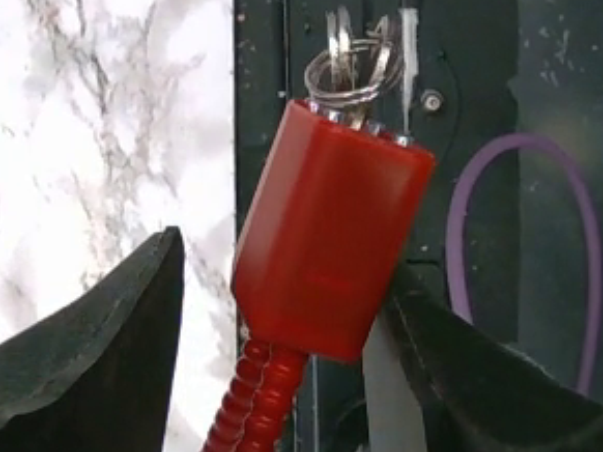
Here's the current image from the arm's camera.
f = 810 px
From where this photo was taken, how far away is the spot at (581,380)?
Options: 29.1 centimetres | 46.0 centimetres
Answer:
46.0 centimetres
Please report the distance between the lens and the spot at (546,426).
Options: 7.2 centimetres | 3.3 centimetres | 1.5 centimetres
Answer:
7.2 centimetres
The spot at (417,432) is how far from the spot at (581,380)?
Options: 79.7 centimetres | 41.4 centimetres | 153.5 centimetres
Answer:
41.4 centimetres
